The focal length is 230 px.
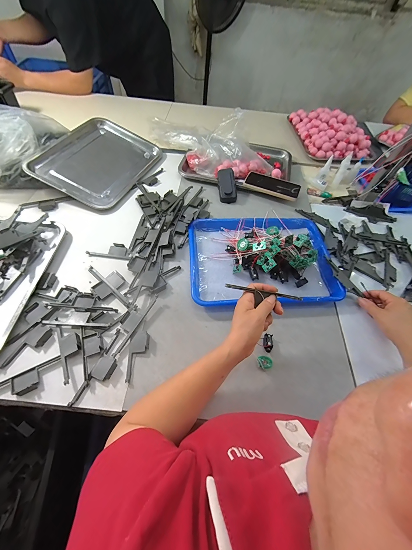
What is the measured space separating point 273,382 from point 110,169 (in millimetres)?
744

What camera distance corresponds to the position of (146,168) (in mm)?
763

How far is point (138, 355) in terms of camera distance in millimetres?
431

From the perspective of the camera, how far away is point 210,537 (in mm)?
136

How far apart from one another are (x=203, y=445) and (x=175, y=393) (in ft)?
0.363

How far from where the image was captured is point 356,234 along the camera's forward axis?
2.055 feet

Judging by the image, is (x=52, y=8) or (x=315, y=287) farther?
(x=52, y=8)

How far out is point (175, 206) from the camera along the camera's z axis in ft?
2.095

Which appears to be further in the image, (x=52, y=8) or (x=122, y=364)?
(x=52, y=8)

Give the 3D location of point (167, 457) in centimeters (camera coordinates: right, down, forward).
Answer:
(-3.4, 16.2, 20.7)

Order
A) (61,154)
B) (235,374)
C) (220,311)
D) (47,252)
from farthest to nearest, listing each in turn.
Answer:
1. (61,154)
2. (47,252)
3. (220,311)
4. (235,374)

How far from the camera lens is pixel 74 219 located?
621 mm

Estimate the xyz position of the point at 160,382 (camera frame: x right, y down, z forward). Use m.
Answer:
(-0.080, 0.187, 0.410)

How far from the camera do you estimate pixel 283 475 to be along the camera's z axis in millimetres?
173

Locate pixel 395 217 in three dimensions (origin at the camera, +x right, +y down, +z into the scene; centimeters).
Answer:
(56.3, -17.0, 69.5)

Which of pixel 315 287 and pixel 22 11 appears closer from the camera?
pixel 315 287

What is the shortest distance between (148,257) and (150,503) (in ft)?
1.468

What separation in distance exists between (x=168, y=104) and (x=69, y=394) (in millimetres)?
1175

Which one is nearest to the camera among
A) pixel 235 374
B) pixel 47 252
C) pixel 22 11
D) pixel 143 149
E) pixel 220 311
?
pixel 235 374

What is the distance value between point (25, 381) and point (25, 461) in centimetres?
43.6

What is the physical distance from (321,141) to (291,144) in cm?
10.8

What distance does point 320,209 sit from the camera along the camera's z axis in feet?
2.296

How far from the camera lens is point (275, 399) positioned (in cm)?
39.8
